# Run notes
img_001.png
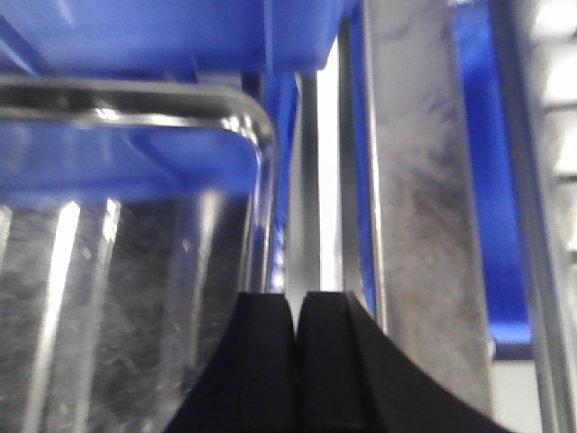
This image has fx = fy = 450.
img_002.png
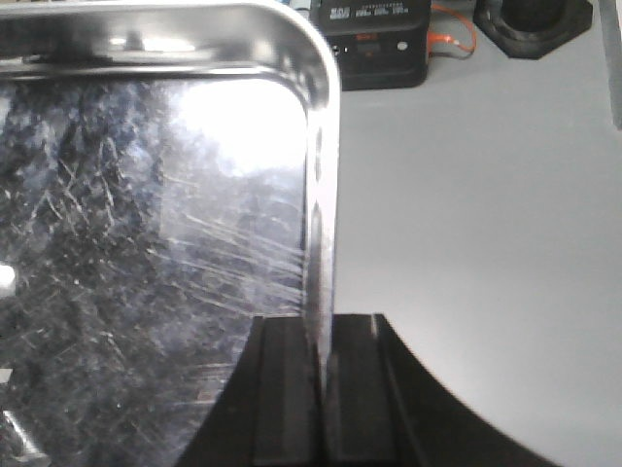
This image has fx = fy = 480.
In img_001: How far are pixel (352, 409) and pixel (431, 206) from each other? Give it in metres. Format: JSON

{"result_m": 0.13}

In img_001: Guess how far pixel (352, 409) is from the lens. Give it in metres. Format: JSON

{"result_m": 0.08}

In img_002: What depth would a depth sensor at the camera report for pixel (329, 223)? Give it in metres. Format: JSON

{"result_m": 0.14}

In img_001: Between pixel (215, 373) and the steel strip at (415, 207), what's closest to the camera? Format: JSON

{"result": "pixel (215, 373)"}

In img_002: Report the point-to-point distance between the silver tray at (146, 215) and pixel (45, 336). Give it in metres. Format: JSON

{"result_m": 0.05}

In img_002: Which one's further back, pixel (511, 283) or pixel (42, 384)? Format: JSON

{"result": "pixel (511, 283)"}

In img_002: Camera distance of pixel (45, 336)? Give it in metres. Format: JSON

{"result_m": 0.15}

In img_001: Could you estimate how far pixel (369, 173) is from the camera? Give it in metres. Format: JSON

{"result_m": 0.20}

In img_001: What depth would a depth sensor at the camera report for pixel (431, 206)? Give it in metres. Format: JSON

{"result_m": 0.19}

